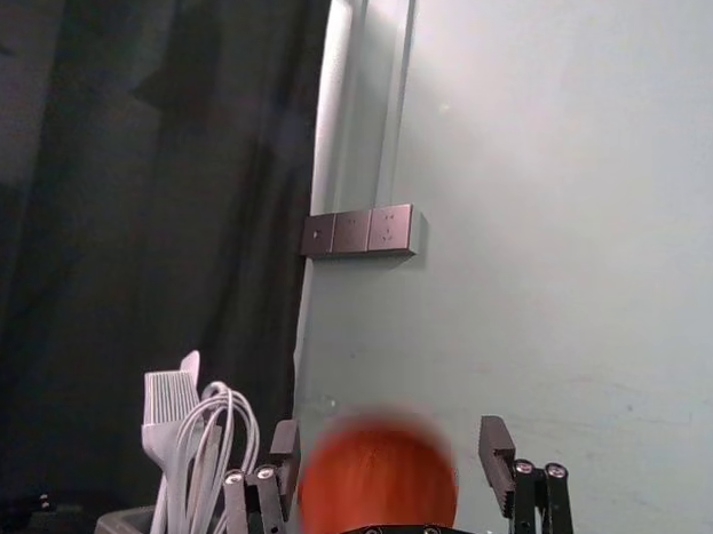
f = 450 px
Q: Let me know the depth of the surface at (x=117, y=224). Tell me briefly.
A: Somewhere near 0.768 m.
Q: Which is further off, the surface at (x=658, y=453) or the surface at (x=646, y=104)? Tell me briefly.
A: Probably the surface at (x=646, y=104).
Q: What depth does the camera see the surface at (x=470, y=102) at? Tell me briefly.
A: Around 0.845 m.
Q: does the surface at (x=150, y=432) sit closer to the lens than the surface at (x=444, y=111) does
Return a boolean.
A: true
